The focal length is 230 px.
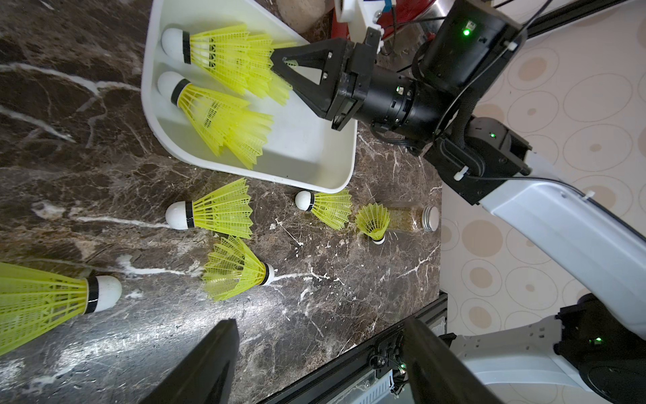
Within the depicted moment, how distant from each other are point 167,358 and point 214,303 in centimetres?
6.1

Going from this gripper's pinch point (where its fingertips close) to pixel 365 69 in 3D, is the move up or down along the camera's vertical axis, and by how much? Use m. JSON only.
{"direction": "up", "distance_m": 0.166}

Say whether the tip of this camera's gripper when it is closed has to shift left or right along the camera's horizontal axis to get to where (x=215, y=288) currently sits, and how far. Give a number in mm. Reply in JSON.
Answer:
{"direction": "left", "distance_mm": 113}

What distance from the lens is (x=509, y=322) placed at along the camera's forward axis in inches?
25.04

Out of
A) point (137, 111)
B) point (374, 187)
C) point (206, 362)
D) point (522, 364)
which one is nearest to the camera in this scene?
point (206, 362)

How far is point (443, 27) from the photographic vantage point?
0.649ft

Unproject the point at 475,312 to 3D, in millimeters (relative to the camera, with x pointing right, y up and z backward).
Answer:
(483, -322, -696)

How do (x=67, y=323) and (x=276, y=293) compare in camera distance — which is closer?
(x=67, y=323)

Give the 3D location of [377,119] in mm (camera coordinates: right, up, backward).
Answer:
(64, 85, -251)

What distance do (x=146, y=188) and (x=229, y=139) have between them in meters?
0.090

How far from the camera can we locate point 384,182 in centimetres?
50.1

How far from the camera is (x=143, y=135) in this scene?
0.713 feet

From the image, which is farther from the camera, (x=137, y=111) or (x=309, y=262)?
(x=309, y=262)

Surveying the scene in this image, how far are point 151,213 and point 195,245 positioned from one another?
0.171ft

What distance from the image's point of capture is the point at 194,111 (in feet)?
0.730

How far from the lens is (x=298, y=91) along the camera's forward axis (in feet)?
0.826

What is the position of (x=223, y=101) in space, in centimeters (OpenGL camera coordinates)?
(-9.8, 9.5, -22.9)

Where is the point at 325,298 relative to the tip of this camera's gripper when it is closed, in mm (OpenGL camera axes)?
(11, -103, -287)

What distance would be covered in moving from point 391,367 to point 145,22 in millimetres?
669

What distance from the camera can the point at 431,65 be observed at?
21.3 centimetres

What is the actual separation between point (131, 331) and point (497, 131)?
0.398 metres

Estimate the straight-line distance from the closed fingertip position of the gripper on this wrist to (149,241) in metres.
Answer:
0.210

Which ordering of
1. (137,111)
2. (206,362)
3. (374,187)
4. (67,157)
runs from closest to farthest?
(206,362), (67,157), (137,111), (374,187)

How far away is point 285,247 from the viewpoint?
328 millimetres

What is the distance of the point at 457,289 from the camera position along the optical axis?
0.736 m

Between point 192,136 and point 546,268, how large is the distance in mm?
838

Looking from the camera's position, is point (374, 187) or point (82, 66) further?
point (374, 187)
